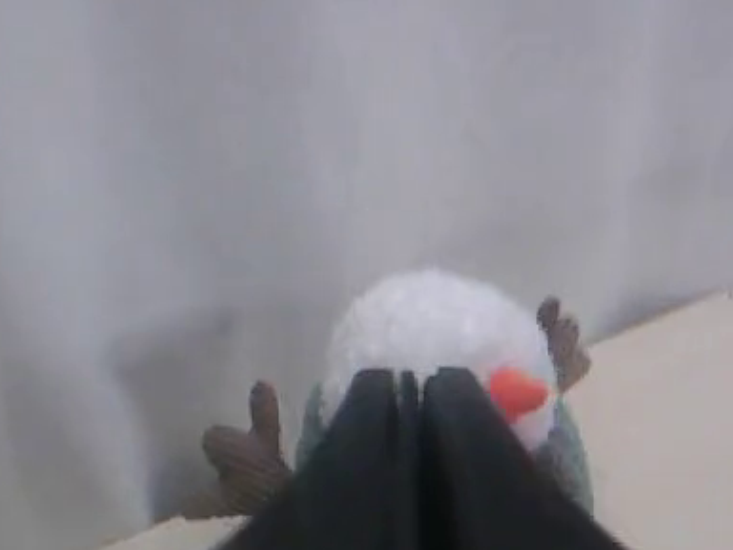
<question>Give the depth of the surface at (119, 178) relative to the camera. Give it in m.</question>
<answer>0.437 meters</answer>
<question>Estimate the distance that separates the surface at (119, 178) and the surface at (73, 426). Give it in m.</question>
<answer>0.138 meters</answer>
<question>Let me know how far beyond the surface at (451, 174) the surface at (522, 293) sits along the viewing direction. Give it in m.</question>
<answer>0.090 meters</answer>
